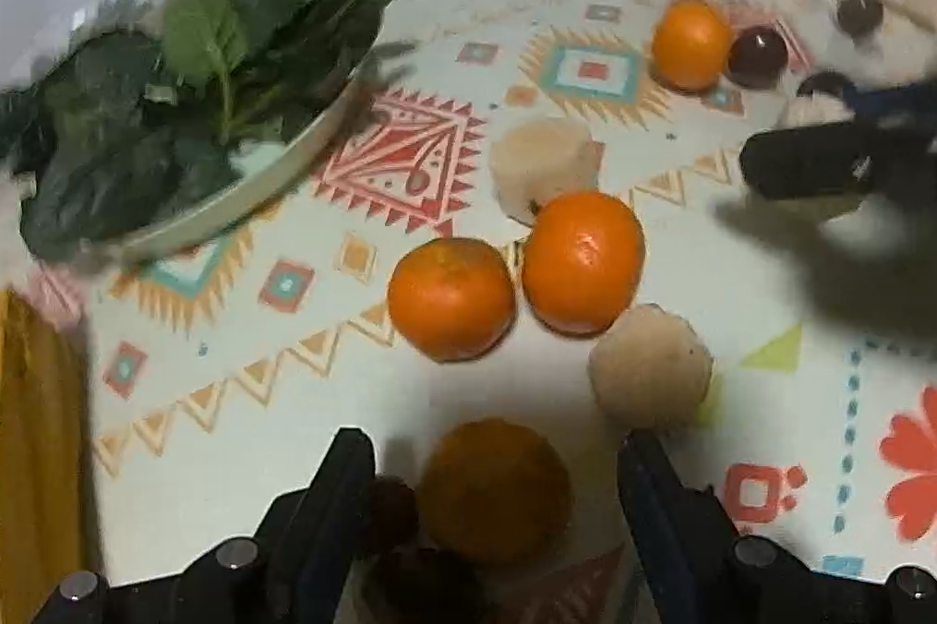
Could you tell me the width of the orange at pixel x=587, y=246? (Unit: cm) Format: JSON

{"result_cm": 3.0}

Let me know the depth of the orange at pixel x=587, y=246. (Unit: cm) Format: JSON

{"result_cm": 13.4}

